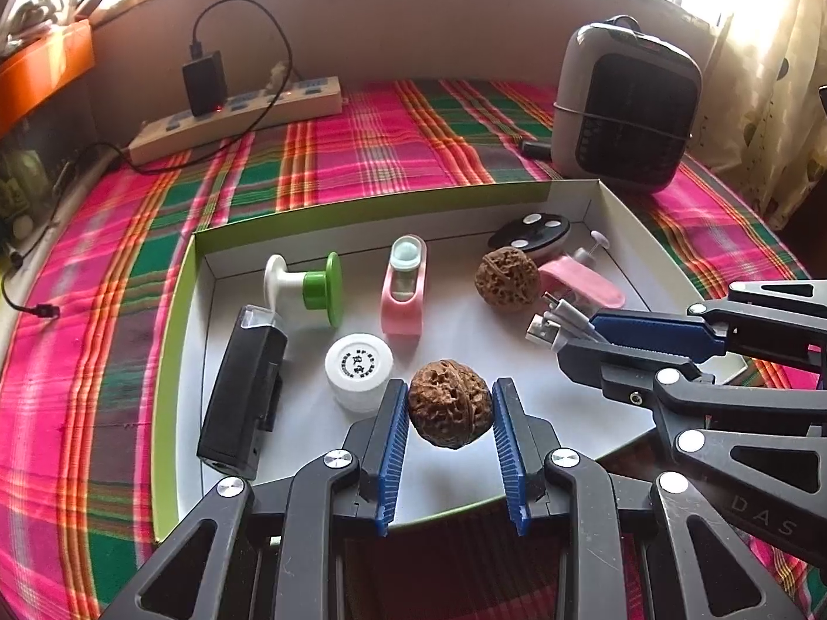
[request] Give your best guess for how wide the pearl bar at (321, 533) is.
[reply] no pearl bar in view
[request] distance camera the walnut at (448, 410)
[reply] roughly 0.104 m
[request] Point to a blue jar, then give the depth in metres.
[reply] no blue jar in view
